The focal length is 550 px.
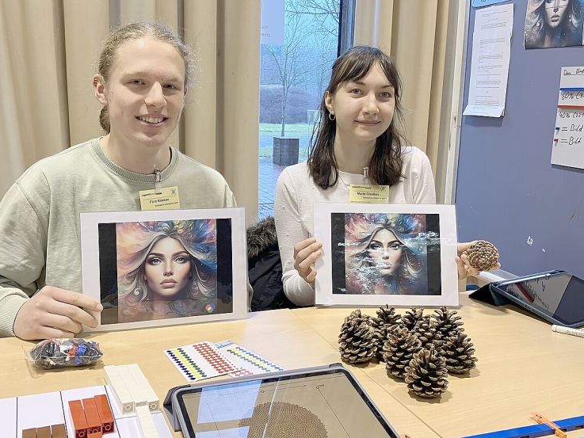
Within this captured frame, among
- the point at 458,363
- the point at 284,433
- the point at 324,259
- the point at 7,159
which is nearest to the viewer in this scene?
the point at 284,433

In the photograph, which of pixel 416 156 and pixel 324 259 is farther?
pixel 416 156

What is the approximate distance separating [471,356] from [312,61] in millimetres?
2209

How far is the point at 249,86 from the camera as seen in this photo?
2566 mm

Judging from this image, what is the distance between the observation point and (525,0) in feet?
8.23

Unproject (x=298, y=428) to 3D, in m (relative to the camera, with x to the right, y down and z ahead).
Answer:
(0.01, 0.33, 0.87)

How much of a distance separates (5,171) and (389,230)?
1633mm

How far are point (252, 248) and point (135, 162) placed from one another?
690 mm

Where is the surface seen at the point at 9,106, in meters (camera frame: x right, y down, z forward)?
(-1.13, -0.45, 2.19)

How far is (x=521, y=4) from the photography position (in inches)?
99.7

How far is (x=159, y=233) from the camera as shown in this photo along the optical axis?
4.24 feet

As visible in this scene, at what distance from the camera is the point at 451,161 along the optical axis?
10.1ft

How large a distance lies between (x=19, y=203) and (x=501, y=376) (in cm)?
120

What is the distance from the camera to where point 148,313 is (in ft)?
4.22

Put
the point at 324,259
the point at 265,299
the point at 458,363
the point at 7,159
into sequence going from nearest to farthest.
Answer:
the point at 458,363
the point at 324,259
the point at 265,299
the point at 7,159

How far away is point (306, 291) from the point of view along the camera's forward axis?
1.67 m

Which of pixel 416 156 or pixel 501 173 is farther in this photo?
pixel 501 173

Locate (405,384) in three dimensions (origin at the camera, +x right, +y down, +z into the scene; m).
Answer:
(0.22, 0.33, 1.09)

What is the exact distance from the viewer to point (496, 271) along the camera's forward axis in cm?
271

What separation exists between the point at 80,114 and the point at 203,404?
1.72 metres

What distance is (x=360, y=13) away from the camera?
9.34 ft

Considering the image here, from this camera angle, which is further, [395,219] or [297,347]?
[395,219]

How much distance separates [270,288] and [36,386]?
99 centimetres
